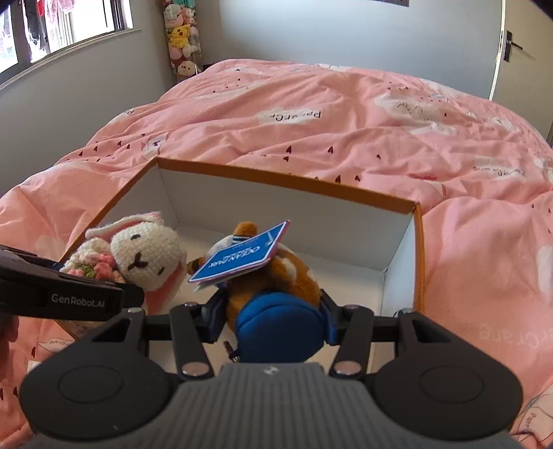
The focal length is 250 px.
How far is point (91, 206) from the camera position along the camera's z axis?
0.335m

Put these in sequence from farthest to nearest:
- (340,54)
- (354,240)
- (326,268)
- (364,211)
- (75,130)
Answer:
1. (340,54)
2. (75,130)
3. (326,268)
4. (354,240)
5. (364,211)

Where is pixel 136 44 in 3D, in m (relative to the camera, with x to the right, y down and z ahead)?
(-0.990, -1.386, 1.332)

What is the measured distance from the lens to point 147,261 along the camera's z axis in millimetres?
179

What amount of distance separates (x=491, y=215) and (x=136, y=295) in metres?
0.419

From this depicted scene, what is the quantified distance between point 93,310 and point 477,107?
1249 millimetres

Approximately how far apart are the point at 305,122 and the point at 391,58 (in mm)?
1585

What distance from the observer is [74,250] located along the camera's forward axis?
0.192 m

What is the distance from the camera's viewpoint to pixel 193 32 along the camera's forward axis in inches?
60.96

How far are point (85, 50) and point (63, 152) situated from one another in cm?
65.8

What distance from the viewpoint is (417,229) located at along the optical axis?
20.0 cm

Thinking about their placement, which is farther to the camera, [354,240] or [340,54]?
[340,54]

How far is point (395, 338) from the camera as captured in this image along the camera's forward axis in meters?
0.080

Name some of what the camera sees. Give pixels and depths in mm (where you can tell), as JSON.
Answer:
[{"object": "box", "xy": [286, 182], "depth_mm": 245}, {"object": "window", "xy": [62, 27]}, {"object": "blue sailor outfit", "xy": [276, 294], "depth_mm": 109}, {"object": "rumpled pink duvet", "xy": [345, 114], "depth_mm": 555}, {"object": "door", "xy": [518, 51]}]

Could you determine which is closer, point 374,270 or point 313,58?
point 374,270

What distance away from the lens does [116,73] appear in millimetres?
1284

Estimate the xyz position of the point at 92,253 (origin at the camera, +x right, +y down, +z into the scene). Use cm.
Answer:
(-13.8, 1.6, 16.5)

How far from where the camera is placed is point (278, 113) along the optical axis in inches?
22.86
